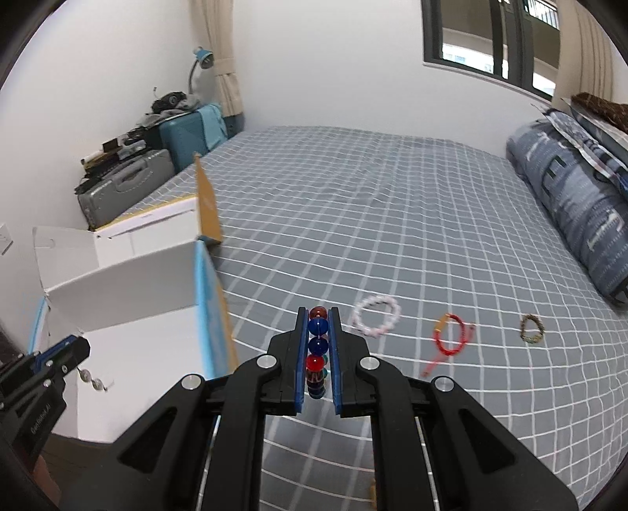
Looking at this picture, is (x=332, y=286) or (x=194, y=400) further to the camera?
(x=332, y=286)

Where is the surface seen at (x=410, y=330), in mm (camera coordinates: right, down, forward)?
(126, 104, 311)

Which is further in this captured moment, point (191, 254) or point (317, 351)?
point (191, 254)

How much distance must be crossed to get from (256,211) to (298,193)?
0.468ft

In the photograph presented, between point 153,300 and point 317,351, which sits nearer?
point 317,351

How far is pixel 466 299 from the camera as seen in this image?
0.346m

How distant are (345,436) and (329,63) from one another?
4.234 feet

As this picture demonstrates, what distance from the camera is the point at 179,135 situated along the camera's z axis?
2.783 ft

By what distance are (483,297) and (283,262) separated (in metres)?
0.365

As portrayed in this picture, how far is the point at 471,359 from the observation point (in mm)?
261

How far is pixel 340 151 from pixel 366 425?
3.003 ft

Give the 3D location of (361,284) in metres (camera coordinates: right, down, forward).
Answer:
(0.067, 0.046, 0.388)

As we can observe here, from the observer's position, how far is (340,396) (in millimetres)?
64

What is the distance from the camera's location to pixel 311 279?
0.398 meters

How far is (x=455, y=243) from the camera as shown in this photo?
1.565 ft

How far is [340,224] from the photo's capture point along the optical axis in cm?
53.4

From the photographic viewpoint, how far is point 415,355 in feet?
0.913

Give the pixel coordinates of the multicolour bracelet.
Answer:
(317, 345)

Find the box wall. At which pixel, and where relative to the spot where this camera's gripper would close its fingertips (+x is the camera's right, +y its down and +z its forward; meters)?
[208, 306], offset (-0.116, 0.015, 0.096)
